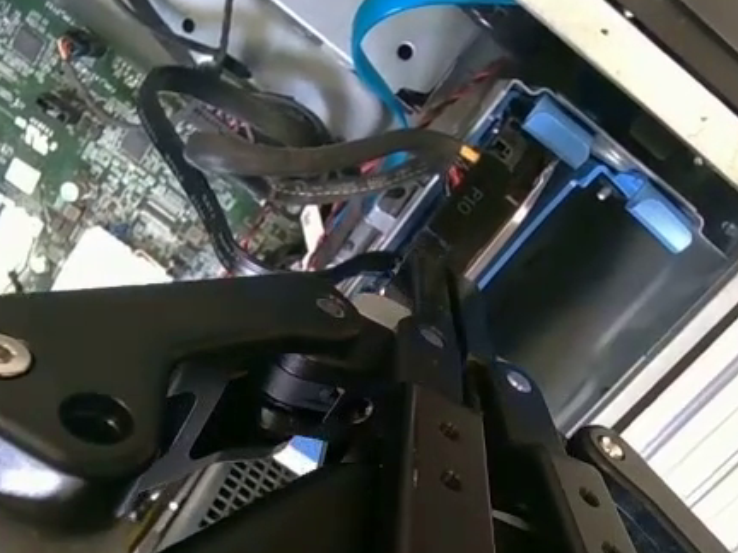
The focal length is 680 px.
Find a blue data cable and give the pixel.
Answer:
(412,0)

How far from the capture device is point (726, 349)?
1.047 ft

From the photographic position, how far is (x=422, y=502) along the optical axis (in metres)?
0.08

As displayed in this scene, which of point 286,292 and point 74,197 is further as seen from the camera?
point 74,197

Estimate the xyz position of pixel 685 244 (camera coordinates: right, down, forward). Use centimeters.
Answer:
(7.4, -0.7, 15.5)

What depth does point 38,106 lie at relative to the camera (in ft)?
0.99

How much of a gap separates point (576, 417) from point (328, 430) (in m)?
0.09

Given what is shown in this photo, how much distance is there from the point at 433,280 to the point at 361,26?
62 millimetres

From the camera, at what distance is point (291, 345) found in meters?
0.10

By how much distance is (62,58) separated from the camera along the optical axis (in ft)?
0.99

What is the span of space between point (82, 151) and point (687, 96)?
0.26 m

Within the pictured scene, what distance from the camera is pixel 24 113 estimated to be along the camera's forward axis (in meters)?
0.31

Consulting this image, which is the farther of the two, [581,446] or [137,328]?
[581,446]

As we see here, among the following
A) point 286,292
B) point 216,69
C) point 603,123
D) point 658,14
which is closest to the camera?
point 286,292

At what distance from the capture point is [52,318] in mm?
83

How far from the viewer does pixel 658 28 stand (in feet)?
0.45

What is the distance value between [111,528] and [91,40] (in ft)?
0.89

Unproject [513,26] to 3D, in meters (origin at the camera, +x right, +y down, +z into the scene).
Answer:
(0.034, -0.059, 0.161)
